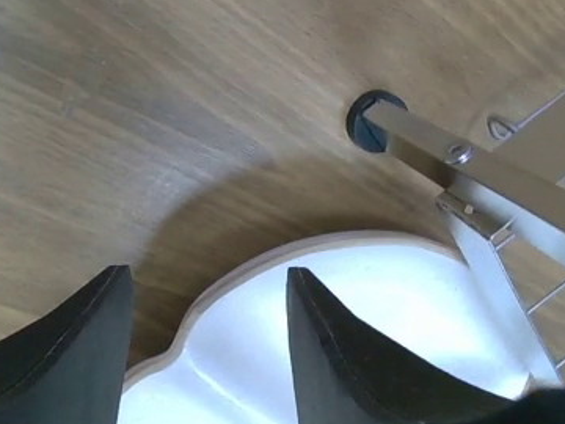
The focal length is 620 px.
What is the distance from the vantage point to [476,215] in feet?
0.620

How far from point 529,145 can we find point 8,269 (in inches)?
7.21

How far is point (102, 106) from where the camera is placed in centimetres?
20.6

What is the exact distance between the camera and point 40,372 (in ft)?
0.269

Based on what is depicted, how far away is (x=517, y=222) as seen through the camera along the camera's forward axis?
0.165 m

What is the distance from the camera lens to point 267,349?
241mm

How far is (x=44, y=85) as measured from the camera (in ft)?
0.645

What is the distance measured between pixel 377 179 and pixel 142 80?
10.4 cm

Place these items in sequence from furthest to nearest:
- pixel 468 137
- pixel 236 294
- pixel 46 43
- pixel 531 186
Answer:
pixel 468 137 → pixel 236 294 → pixel 46 43 → pixel 531 186

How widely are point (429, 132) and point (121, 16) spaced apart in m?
0.106

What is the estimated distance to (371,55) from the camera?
0.758 ft

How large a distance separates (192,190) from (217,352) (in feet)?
0.198

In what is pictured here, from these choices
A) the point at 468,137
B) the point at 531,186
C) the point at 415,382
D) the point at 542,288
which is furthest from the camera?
the point at 542,288

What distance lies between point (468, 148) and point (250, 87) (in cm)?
8.1

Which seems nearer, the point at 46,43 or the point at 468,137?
the point at 46,43

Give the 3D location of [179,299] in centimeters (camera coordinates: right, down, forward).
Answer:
(-4.2, 3.5, 24.7)

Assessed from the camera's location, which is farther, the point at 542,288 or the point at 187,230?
the point at 542,288

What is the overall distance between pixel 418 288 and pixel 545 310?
10.6 cm

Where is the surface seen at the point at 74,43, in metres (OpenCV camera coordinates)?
(-0.068, -0.055, 0.194)

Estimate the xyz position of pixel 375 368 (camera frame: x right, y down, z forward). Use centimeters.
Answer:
(1.3, 2.1, 8.6)

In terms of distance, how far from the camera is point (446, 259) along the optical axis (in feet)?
0.781

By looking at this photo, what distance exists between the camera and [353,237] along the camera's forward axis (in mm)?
222

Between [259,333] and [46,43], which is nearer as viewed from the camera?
[46,43]
